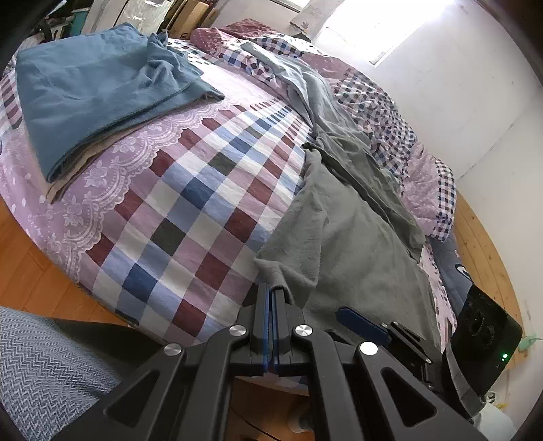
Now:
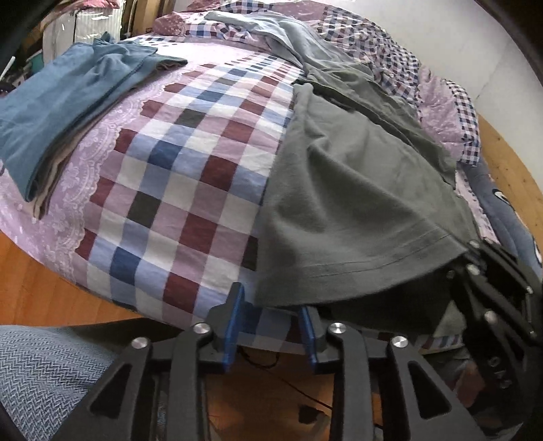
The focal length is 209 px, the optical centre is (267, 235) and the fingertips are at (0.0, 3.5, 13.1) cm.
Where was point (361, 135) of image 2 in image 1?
[351, 212]
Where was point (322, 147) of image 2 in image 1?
[322, 223]
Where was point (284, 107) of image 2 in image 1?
[297, 174]
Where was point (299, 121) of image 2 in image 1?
[307, 193]
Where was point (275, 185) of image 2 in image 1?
[277, 242]
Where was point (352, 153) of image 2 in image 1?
[342, 230]
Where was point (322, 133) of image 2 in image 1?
[322, 207]
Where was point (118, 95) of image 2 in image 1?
[161, 111]
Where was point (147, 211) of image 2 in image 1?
[171, 240]
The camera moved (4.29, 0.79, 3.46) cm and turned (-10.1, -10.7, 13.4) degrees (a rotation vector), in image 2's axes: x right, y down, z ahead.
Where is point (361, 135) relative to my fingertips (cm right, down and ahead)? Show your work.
Same point in image 1: (351, 212)
Lens distortion: too large to triangulate
Depth: about 21.5 cm
Right of the camera: about 11.4 cm
Down from the camera: about -12.1 cm
Offset = (right, down, depth) - fingertips = (11.4, -12.1, 21.5) - (0.0, 3.5, 13.1) = (11.4, -15.6, 8.4) cm
Between the fingers? no
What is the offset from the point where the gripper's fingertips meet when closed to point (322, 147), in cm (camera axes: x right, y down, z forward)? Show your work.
Same point in image 1: (322, 223)
Lens distortion: too large to triangulate
Depth: about 17.1 cm
Right of the camera: about 4.9 cm
Down from the camera: about -7.9 cm
Offset = (right, down, depth) - fingertips = (4.9, -7.9, 17.1) - (0.0, 3.5, 13.1) = (4.9, -11.4, 4.0) cm
Between the fingers? no
